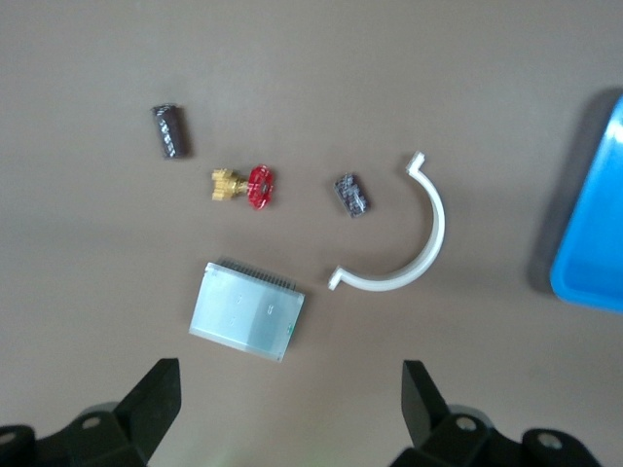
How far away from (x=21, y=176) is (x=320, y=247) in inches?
15.86

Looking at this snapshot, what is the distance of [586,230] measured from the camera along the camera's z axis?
0.472 meters

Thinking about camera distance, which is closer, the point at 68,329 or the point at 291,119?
the point at 291,119

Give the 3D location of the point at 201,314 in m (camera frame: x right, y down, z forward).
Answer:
(-0.149, 0.101, 0.493)

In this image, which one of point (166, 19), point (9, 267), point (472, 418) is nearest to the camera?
point (472, 418)

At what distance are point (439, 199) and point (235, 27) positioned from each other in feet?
1.029

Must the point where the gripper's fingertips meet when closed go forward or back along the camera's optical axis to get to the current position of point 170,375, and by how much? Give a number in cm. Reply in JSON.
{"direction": "back", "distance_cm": 2.1}

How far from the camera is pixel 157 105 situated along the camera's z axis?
461mm

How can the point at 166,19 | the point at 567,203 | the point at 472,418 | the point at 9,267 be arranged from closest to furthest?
the point at 472,418 → the point at 166,19 → the point at 567,203 → the point at 9,267

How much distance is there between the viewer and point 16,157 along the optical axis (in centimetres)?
48.4

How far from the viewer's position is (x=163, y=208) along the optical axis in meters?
0.494

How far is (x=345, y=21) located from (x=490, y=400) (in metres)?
0.544

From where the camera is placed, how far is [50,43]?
1.469ft

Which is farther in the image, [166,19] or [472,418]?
[166,19]

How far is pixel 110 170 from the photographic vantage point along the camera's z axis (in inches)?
19.05

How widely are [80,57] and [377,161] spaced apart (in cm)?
38.1

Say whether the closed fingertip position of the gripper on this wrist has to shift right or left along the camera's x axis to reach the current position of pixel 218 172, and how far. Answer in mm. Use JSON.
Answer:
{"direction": "left", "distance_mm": 107}

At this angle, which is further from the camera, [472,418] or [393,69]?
[393,69]

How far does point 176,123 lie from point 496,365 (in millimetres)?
537

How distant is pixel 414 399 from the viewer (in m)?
0.131

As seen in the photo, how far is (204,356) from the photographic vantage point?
54.6 cm

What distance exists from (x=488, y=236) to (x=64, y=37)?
574mm

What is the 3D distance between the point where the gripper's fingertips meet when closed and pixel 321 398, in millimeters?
428

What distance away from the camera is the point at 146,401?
12.2 cm

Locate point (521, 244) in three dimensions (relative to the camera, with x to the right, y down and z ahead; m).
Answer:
(0.267, 0.009, 0.485)

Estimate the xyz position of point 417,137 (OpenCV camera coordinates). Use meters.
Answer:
(0.125, -0.122, 0.457)

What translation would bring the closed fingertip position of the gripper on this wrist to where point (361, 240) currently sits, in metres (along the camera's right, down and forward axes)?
(0.072, -0.058, 0.328)
